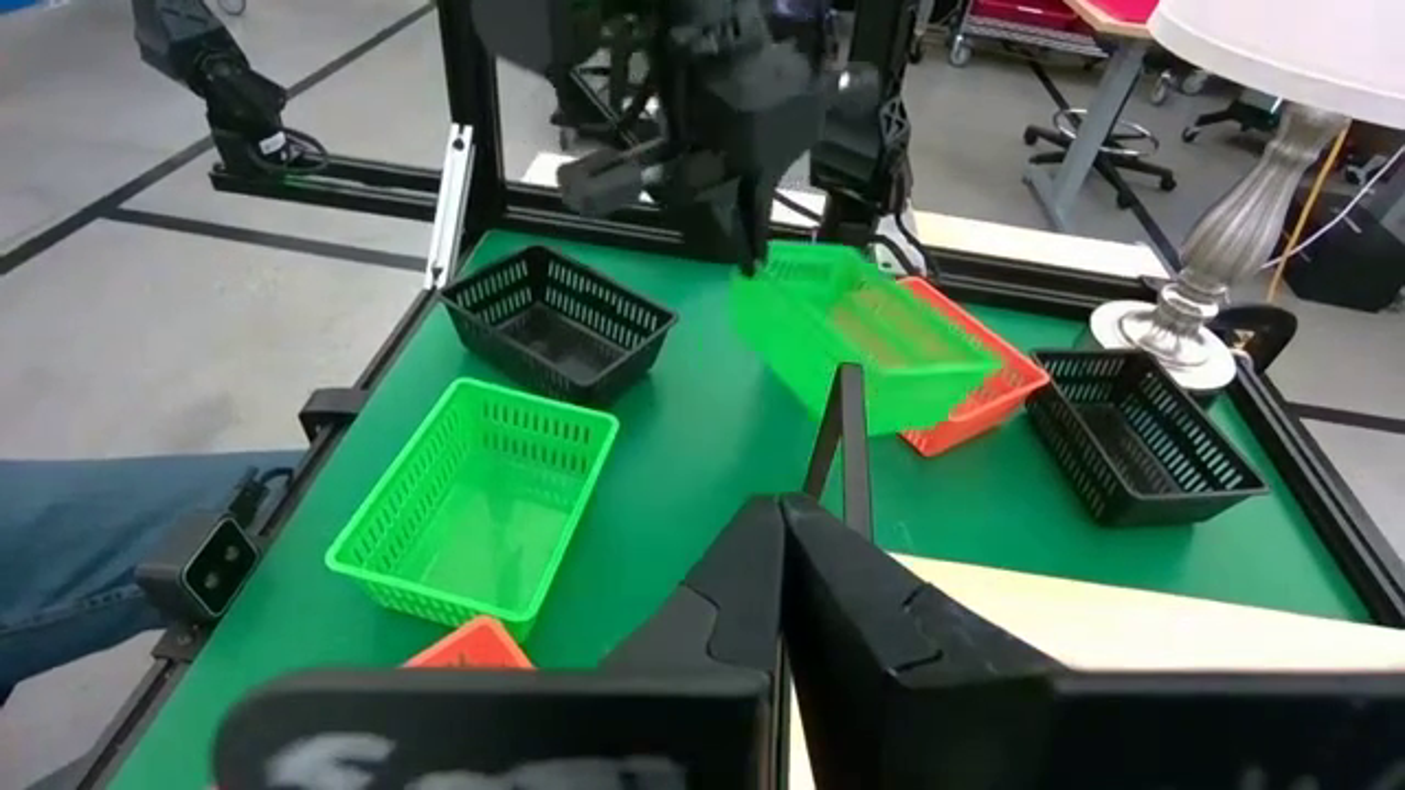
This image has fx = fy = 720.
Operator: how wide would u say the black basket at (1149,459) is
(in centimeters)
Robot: around 15.9 centimeters
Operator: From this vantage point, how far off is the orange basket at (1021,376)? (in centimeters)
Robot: around 54.6 centimeters
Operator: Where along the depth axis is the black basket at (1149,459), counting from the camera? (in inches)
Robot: around 21.8 inches
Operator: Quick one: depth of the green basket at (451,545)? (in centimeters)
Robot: around 44.1 centimeters
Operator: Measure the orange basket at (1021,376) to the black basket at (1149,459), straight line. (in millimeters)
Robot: around 124 millimeters
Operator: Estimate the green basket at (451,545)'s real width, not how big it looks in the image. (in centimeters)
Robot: around 11.6 centimeters
